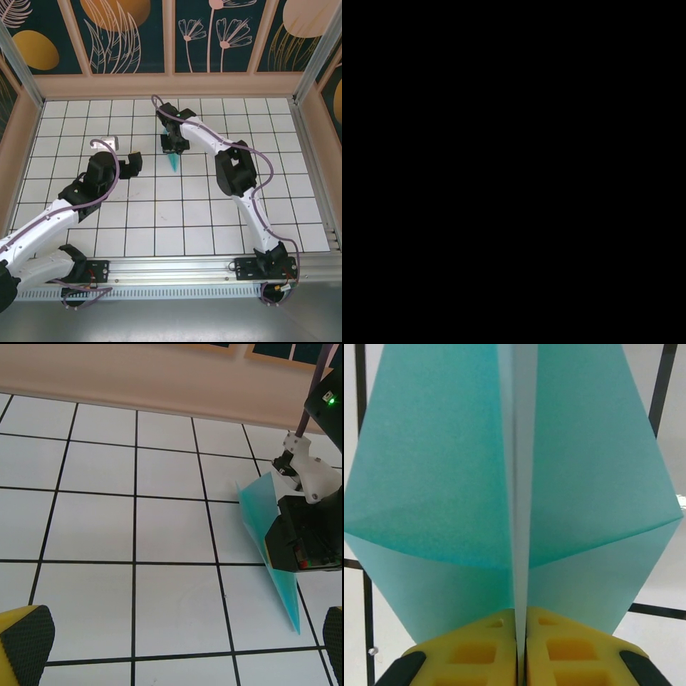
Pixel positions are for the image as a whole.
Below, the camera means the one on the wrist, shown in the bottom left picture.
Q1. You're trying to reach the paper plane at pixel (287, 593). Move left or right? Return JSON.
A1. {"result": "right"}

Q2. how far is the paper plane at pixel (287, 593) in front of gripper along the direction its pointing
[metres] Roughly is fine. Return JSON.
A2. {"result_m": 0.18}

